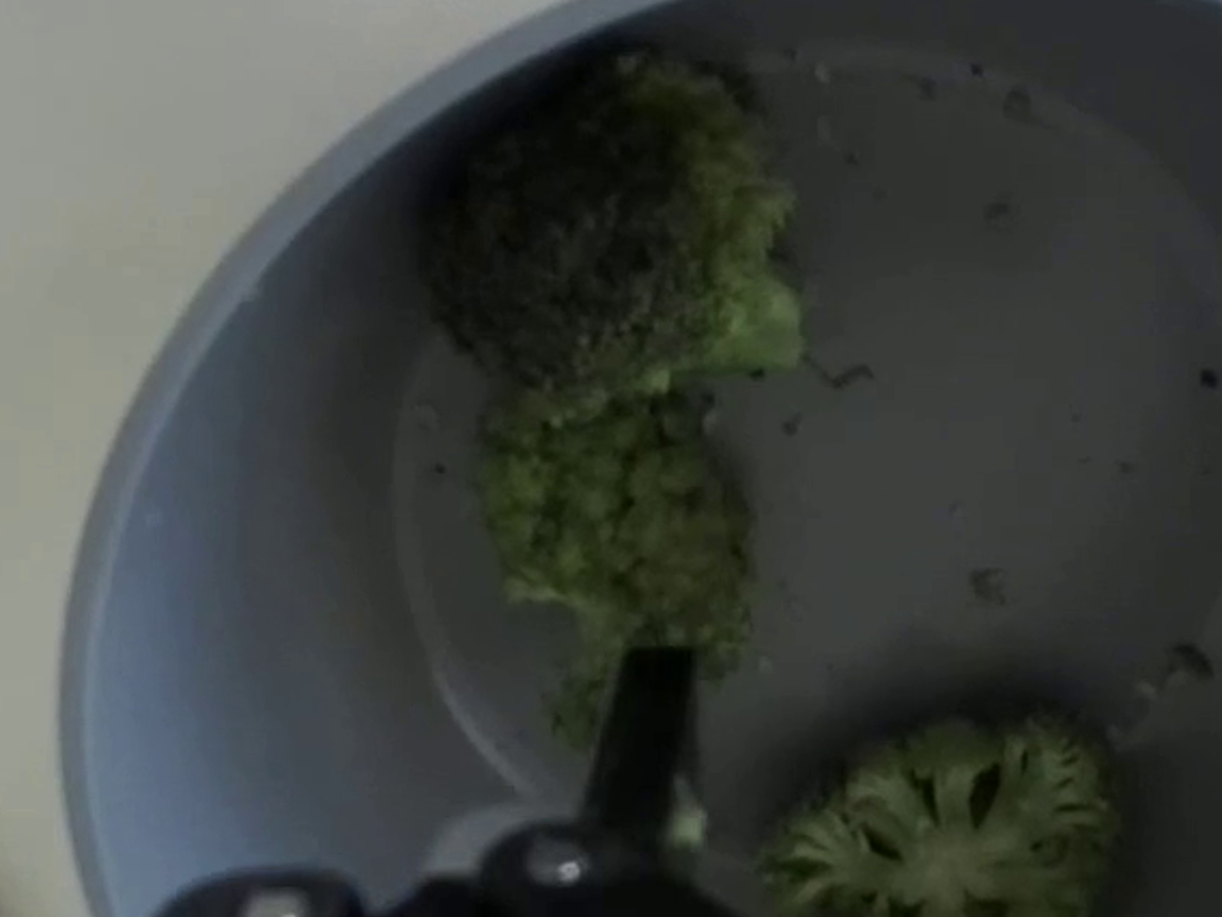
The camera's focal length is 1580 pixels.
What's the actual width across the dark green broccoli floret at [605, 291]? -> Approximately 5.6 centimeters.
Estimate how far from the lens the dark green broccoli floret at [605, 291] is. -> Approximately 21.9 centimeters.
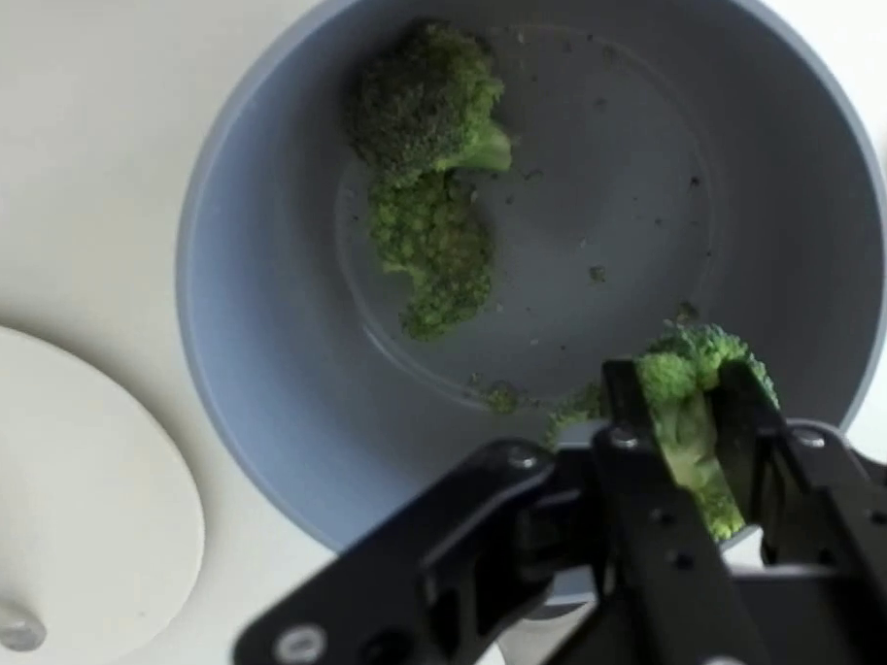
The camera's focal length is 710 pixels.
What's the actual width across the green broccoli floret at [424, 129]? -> Approximately 5.5 centimeters.
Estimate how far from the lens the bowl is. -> Approximately 29.9 centimeters.
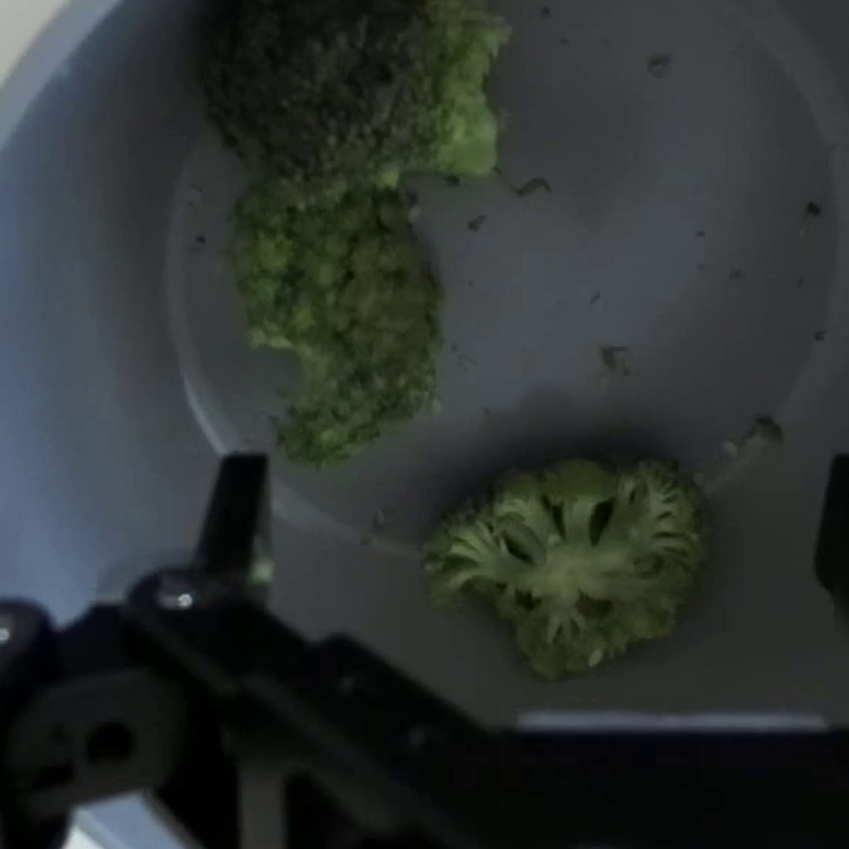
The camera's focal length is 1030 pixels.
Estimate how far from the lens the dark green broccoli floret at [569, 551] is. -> Approximately 24.4 centimeters.
